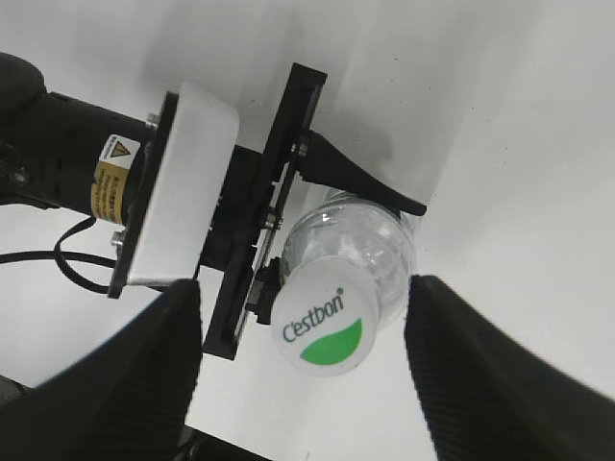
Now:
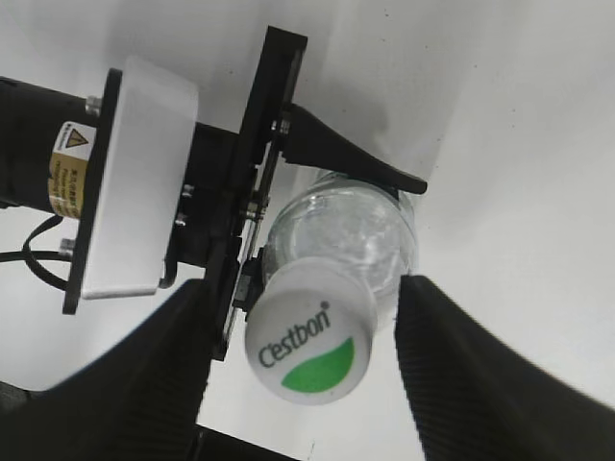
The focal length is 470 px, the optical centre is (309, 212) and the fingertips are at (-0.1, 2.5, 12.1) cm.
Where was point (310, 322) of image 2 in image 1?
[327, 305]
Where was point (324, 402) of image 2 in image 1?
[334, 374]
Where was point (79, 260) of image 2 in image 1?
[127, 250]
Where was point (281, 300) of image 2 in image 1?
[303, 286]
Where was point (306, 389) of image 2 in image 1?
[320, 362]
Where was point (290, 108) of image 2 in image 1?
[308, 133]
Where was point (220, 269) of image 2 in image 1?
[238, 273]
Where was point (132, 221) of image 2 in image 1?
[176, 220]
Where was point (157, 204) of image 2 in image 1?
[199, 206]
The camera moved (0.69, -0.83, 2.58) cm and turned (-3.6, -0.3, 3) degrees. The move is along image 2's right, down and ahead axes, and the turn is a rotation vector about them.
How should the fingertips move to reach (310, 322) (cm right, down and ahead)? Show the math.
Match in image 1: (327, 305)
Lens distortion: small
With the camera's turn undone = (327, 305) rotated by (3.6, 0.3, -3) degrees = (333, 274)
Disparity in y = 274 − 322 = -48 px
Pixels from centre = 274 − 212 = 62 px
Depth = (focal length × move down − pixels from centre × move ahead) / disparity = (470 × (-0.83) − 62 × 2.58) / (-48) = (-390.1 − 159.96) / (-48) = -550.06 / (-48) = 11.5 cm
Right of the camera = (x − centre x) × depth / focal length = (310 − 309) × 11.5 / 470 = 0.0 cm
Down from the camera = (y − centre y) × depth / focal length = (322 − 212) × 11.5 / 470 = 2.7 cm
Offset = (right, down, depth) − fingertips = (0.0, 2.7, 11.5) − (-0.1, 2.5, 12.1) = (0.1, 0.2, -0.6) cm
Between the fingers? yes
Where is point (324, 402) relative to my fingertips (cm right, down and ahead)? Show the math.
Match in image 1: (334, 374)
Lens distortion: small
With the camera's turn undone = (334, 374) rotated by (3.6, 0.3, -3) degrees = (343, 340)
Disparity in y = 340 − 402 = -62 px
Pixels from centre = 340 − 212 = 128 px
Depth = (focal length × move down − pixels from centre × move ahead) / disparity = (470 × (-0.83) − 128 × 2.58) / (-62) = (-390.1 − 330.24) / (-62) = -720.34 / (-62) = 11.6 cm
Right of the camera = (x − centre x) × depth / focal length = (324 − 309) × 11.6 / 470 = 0.4 cm
Down from the camera = (y − centre y) × depth / focal length = (402 − 212) × 11.6 / 470 = 4.7 cm
Offset = (right, down, depth) − fingertips = (0.4, 4.7, 11.6) − (-0.1, 2.5, 12.1) = (0.5, 2.2, -0.5) cm
Between the fingers? maybe
